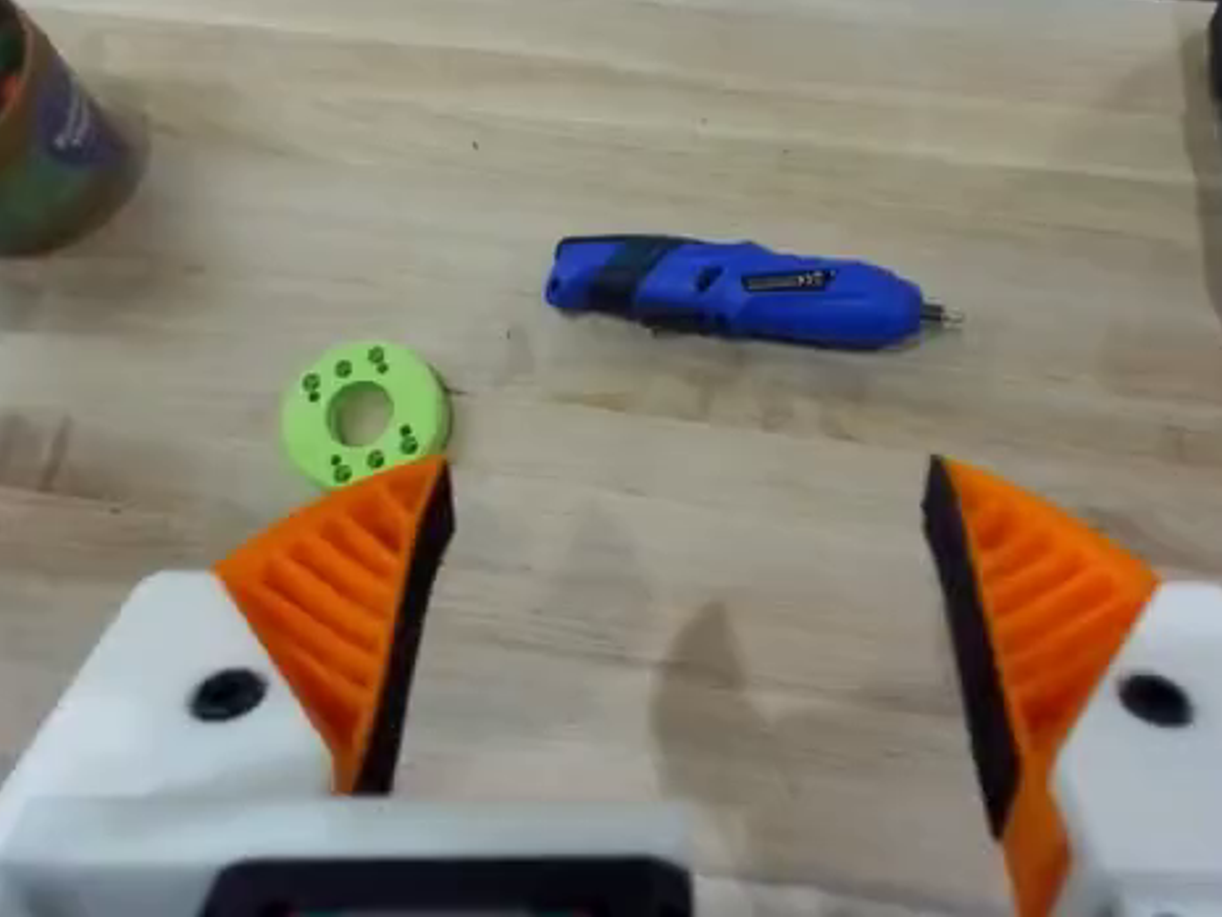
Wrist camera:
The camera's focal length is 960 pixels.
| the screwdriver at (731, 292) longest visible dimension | 22.2 centimeters |
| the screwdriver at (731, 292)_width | 5.2 centimeters |
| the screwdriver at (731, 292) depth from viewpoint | 51.2 centimeters |
